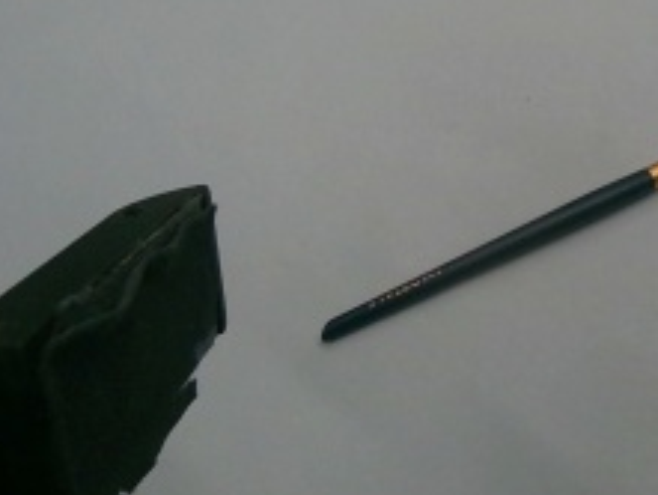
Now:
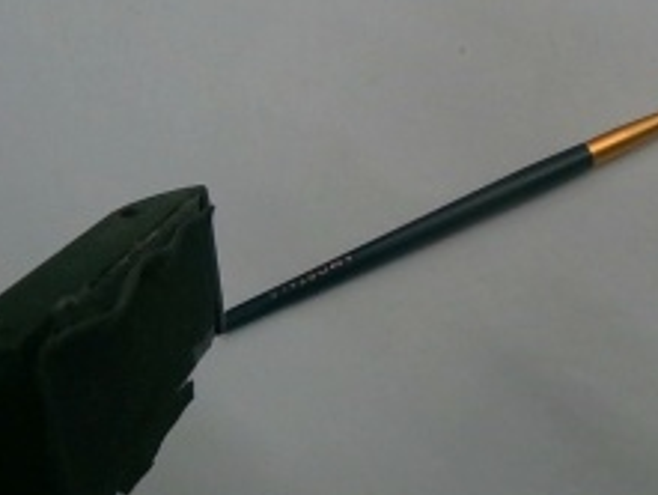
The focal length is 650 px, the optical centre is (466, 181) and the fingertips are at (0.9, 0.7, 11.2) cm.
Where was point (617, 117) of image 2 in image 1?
out of view
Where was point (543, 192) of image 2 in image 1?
[610, 214]
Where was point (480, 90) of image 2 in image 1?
[547, 130]
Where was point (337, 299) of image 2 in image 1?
[430, 310]
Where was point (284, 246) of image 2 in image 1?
[377, 265]
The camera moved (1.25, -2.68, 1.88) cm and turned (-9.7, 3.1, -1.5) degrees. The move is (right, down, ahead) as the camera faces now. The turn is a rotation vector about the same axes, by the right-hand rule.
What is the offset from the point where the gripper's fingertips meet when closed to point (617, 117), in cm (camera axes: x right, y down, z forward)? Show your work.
In image 1: out of view, so can't triangulate
Depth ~ 19.8 cm
Right of the camera = (x - centre x) * depth / focal length = (617 - 466) * 19.8 / 650 = 4.6 cm
Down from the camera = (y - centre y) * depth / focal length = (117 - 181) * 19.8 / 650 = -1.9 cm
From the fingertips = (right, down, depth) - fingertips = (4.6, -1.9, 19.8) - (0.9, 0.7, 11.2) = (3.7, -2.6, 8.6) cm
Would closing now pinch that exact spot? no
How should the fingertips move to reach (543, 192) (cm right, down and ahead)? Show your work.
In image 1: (610, 214)
Lens distortion: small
Corrected for the turn = (610, 214) rotated by (9.7, -3.1, 1.5) degrees = (575, 107)
Shift in y = 107 - 192 = -85 px
Pixels from centre = 107 - 181 = -74 px
Depth = (focal length * move down - pixels from centre * move ahead) / shift = (650 * (-2.68) - (-74) * 1.88) / (-85) = (-1742 - (-139.12)) / (-85) = -1602.88 / (-85) = 18.9 cm
Right of the camera = (x - centre x) * depth / focal length = (543 - 466) * 18.9 / 650 = 2.2 cm
Down from the camera = (y - centre y) * depth / focal length = (192 - 181) * 18.9 / 650 = 0.3 cm
From the fingertips = (right, down, depth) - fingertips = (2.2, 0.3, 18.9) - (0.9, 0.7, 11.2) = (1.3, -0.4, 7.7) cm
Would closing now pinch that exact spot? no
